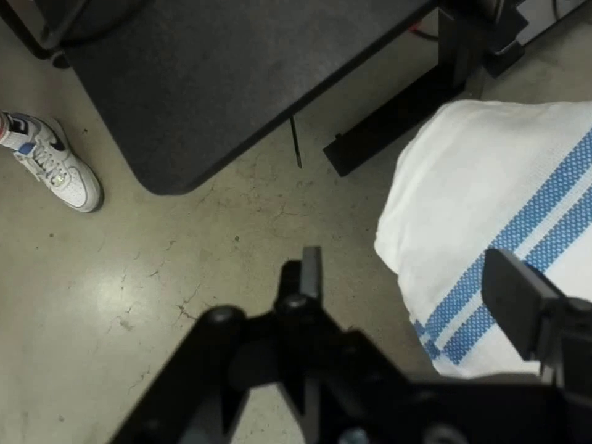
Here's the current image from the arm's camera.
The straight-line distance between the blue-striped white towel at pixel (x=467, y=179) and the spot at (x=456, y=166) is 0.009 metres.
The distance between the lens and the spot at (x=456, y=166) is 0.224 metres.
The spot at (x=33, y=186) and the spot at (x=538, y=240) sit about 1.388 metres from each other.
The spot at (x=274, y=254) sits 1.083 metres from the camera.
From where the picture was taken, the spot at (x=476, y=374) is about 0.213 metres away.
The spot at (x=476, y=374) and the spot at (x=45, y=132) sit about 1.237 metres from each other.
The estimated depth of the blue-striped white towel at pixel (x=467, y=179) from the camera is 0.219 metres.
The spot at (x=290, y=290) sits 0.135 metres from the camera.
